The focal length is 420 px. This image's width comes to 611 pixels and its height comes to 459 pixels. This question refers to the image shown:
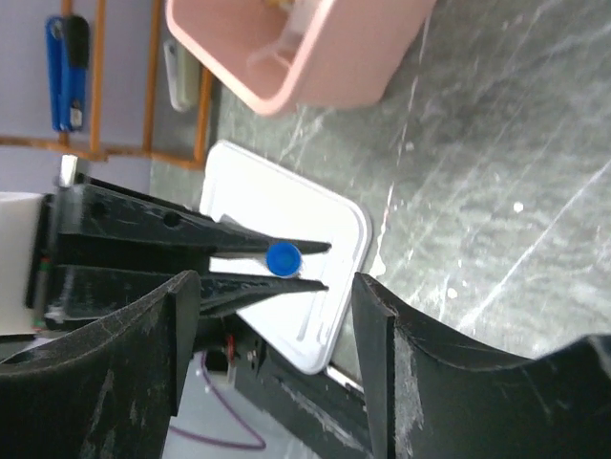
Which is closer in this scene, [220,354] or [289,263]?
[289,263]

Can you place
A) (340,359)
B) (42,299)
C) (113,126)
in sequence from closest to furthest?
(42,299) < (340,359) < (113,126)

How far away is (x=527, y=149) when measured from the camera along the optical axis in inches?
12.95

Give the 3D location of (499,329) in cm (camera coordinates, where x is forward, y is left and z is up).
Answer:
(35.3, -16.3, -8.4)

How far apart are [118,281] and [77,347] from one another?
101 millimetres

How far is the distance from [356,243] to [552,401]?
38.9cm

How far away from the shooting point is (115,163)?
28.08 inches

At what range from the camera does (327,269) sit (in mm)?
463

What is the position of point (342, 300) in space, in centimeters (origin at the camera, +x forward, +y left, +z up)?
(45.5, -4.0, -7.8)

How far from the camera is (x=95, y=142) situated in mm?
530

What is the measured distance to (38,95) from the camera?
58.5 cm

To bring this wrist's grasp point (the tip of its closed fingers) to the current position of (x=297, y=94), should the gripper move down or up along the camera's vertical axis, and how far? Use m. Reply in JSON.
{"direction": "up", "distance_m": 0.117}

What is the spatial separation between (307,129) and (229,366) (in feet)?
1.175

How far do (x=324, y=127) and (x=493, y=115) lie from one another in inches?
7.20

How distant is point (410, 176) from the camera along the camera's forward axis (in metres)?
0.399

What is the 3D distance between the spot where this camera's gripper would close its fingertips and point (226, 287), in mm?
57

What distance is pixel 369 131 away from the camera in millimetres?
426

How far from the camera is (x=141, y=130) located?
701 millimetres

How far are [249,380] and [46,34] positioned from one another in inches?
21.45

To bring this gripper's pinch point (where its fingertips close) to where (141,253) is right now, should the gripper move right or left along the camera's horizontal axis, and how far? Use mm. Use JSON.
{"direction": "left", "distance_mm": 63}

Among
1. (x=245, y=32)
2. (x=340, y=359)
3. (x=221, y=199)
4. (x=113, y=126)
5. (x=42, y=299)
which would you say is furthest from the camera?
(x=113, y=126)

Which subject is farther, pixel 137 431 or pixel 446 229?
pixel 446 229

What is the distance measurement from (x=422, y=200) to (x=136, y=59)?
20.79 inches

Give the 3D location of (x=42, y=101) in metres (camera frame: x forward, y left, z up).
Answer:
(0.590, 0.387, 0.187)

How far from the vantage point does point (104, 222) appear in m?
0.172

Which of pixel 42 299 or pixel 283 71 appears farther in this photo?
pixel 283 71

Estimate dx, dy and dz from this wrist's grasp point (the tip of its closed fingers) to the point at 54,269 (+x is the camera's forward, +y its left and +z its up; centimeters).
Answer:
(1.5, 9.1, 0.2)
